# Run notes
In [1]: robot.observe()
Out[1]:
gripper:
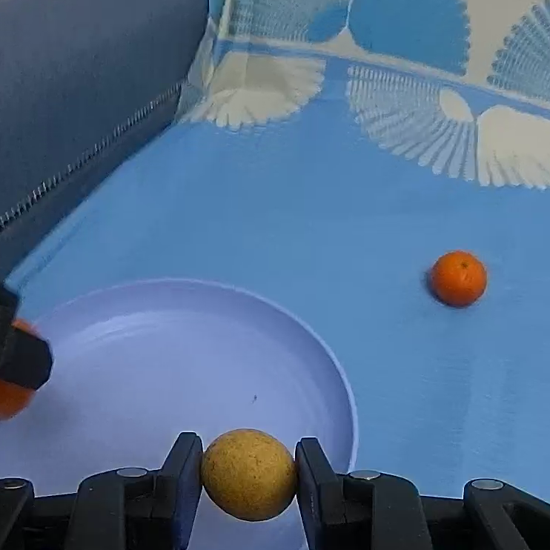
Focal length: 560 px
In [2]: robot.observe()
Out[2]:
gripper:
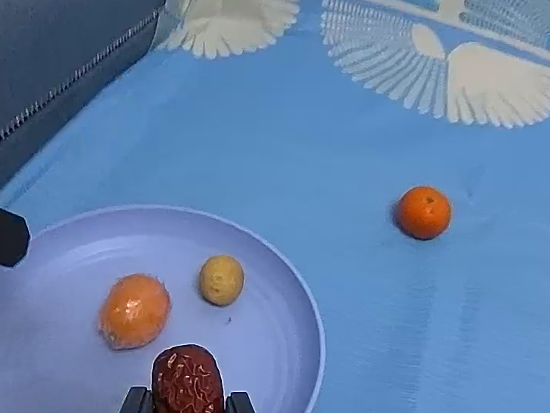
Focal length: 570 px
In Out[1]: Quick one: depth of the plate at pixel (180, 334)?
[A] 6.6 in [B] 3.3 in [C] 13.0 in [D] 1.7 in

[C] 13.0 in

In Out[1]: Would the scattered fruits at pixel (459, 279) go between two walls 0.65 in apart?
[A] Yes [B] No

[B] No

